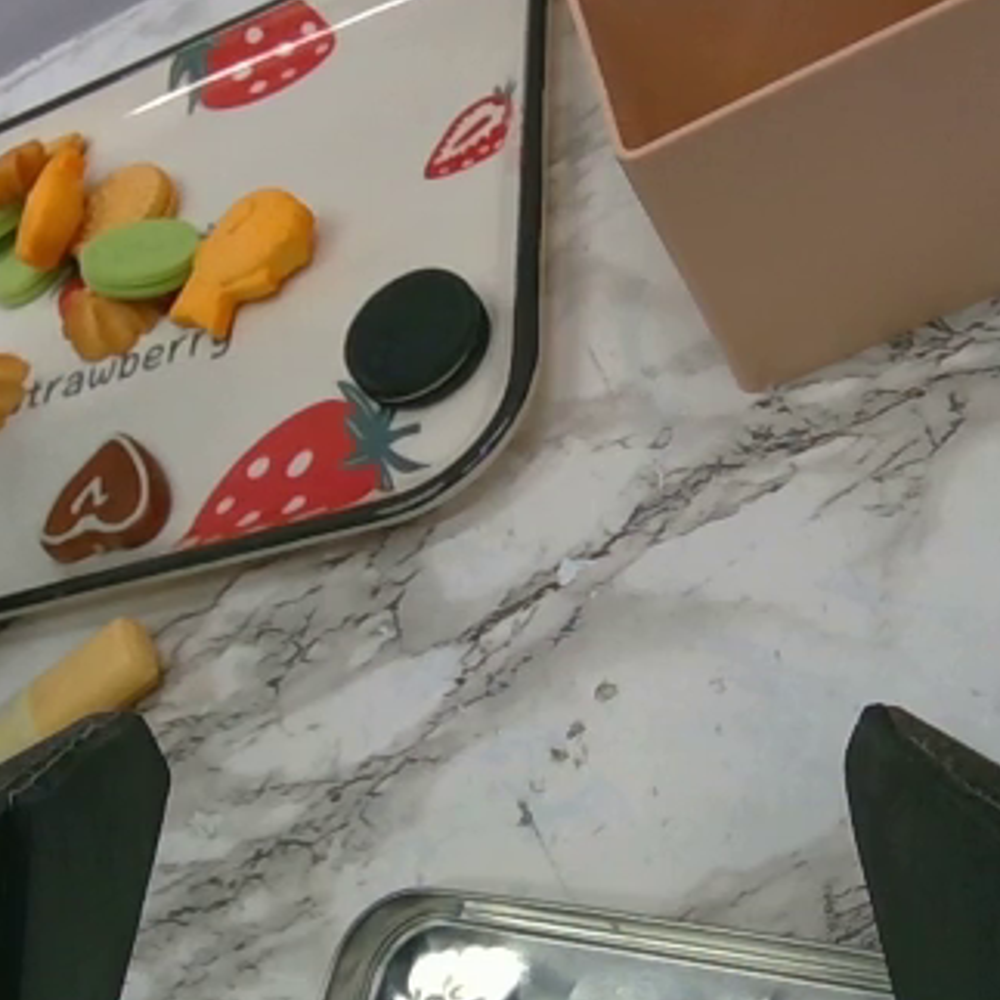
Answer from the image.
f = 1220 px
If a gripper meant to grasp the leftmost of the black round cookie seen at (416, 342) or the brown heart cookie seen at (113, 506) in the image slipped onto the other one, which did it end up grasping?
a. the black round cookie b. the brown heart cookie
a
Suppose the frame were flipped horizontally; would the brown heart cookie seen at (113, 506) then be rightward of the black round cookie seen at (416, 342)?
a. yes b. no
a
